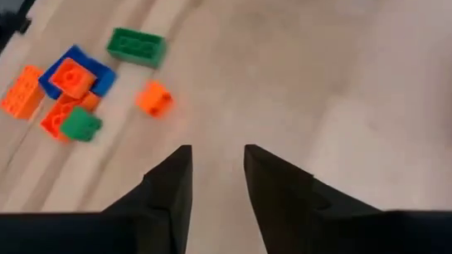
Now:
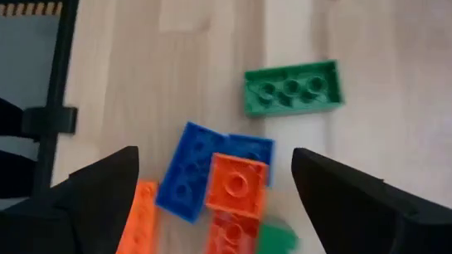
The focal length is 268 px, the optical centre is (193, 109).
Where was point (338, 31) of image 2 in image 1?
[186, 26]
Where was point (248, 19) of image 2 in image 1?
[145, 2]
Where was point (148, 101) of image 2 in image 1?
[70, 30]
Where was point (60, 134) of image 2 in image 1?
[15, 31]
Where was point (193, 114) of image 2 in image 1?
[89, 43]
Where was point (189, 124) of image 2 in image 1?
[74, 45]
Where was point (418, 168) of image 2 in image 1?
[180, 115]
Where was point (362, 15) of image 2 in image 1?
[204, 22]
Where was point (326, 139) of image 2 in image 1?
[145, 84]
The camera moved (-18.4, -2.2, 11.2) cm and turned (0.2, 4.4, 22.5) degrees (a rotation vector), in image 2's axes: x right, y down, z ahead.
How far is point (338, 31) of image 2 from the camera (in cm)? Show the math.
Match in image 1: (186, 26)
Lens distortion: small
Corrected for the turn = (186, 26) rotated by (-0.2, -4.4, -22.5) degrees = (134, 39)
Parallax in x = 134 − 338 = -204 px
Pixels from centre = 134 − 193 = -59 px
Depth = (focal length × move right − pixels from centre × move ahead) / parallax = (268 × (-18.4) − (-59) × 11.2) / (-204) = (-4931.2 − (-660.8)) / (-204) = -4270.4 / (-204) = 20.9 cm
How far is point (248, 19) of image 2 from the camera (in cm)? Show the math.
Match in image 1: (145, 2)
Lens distortion: small
Corrected for the turn = (145, 2) rotated by (-0.2, -4.4, -22.5) degrees = (86, 32)
Parallax in x = 86 − 248 = -162 px
Pixels from centre = 86 − 193 = -107 px
Depth = (focal length × move right − pixels from centre × move ahead) / parallax = (268 × (-18.4) − (-107) × 11.2) / (-162) = (-4931.2 − (-1198.4)) / (-162) = -3732.8 / (-162) = 23.0 cm
